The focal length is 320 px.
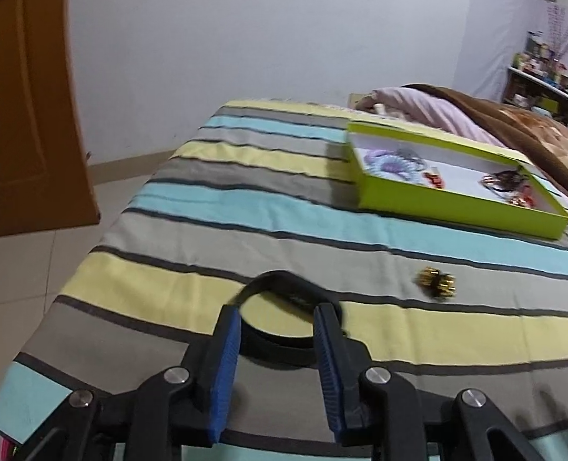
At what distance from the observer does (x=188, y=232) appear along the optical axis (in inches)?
9.34

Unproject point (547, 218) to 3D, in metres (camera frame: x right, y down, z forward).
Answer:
(0.292, -0.013, 0.270)

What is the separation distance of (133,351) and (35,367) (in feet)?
0.205

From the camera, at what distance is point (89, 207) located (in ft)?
3.064

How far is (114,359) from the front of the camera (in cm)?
14.8

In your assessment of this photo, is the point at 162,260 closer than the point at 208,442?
No

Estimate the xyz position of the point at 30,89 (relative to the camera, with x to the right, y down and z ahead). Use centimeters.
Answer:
(-71.4, -40.1, 63.9)

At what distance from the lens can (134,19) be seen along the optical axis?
89.3 centimetres

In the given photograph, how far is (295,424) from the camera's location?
0.439 feet

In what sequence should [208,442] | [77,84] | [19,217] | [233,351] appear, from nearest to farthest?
1. [208,442]
2. [233,351]
3. [19,217]
4. [77,84]

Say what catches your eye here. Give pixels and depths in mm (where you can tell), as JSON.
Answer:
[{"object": "striped bed cover", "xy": [185, 205], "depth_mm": 262}, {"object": "small gold ornament", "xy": [436, 283], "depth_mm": 210}, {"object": "black band", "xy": [280, 316]}]

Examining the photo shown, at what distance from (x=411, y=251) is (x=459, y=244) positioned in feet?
0.187

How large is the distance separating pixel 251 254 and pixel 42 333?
15.1cm

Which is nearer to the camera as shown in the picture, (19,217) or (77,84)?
(19,217)

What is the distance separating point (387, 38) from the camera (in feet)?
4.381

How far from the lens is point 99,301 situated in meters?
0.175

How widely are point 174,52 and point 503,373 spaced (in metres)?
1.290

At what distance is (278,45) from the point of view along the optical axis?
1.179m
